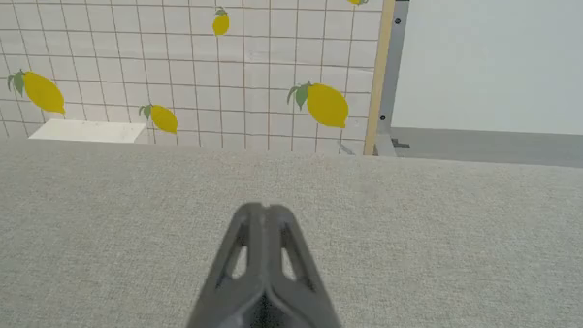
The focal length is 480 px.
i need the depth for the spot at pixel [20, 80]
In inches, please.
The spot at pixel [20, 80] sits about 38 inches away.
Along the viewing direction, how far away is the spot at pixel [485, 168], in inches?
I'd estimate 17 inches.
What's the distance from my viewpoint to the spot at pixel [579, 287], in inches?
I'd estimate 12 inches.
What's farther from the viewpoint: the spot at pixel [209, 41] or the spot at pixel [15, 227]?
The spot at pixel [209, 41] is farther.
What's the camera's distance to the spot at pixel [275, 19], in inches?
I'd say 34 inches.
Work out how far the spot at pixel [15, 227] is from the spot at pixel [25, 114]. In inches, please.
They're about 31 inches apart.
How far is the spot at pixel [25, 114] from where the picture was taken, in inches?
Maybe 39 inches.
